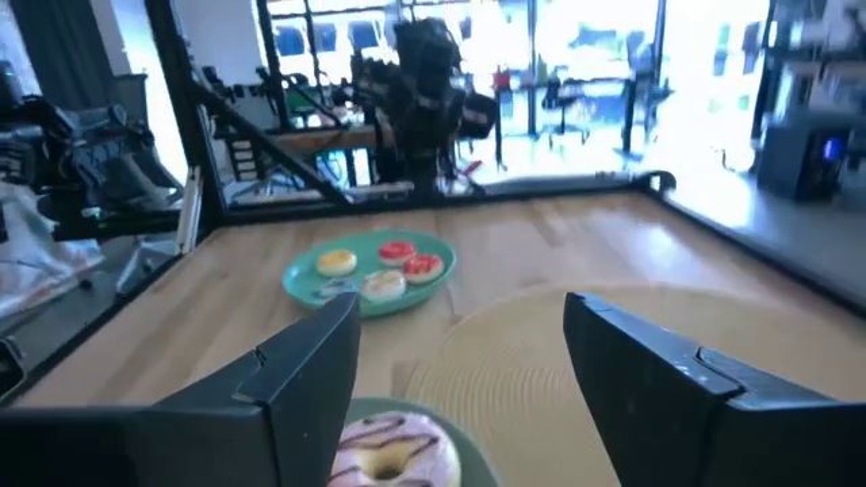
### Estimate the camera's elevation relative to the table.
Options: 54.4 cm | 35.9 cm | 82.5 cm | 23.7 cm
23.7 cm

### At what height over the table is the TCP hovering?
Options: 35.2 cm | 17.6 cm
17.6 cm

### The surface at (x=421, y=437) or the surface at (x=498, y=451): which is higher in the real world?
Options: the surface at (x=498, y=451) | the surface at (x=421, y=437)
the surface at (x=421, y=437)

